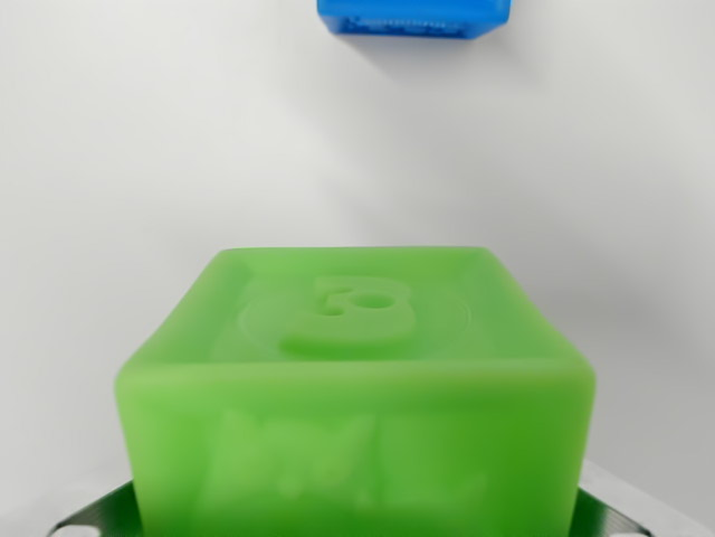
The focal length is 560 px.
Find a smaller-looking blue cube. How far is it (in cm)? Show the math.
Location: (463, 19)
Edge pixels: (323, 19), (507, 19)
Size in the image = 507 − 323 = 184 px
True size ≈ 5.3 cm
Distance from the camera = focal length × true size ÷ size in the image = 560 × 5.3 ÷ 184 = 16.1 cm
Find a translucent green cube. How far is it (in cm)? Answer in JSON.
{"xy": [324, 392], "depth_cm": 7.2}
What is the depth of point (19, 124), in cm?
21.5
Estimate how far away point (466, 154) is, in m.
0.219
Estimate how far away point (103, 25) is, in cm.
20.5
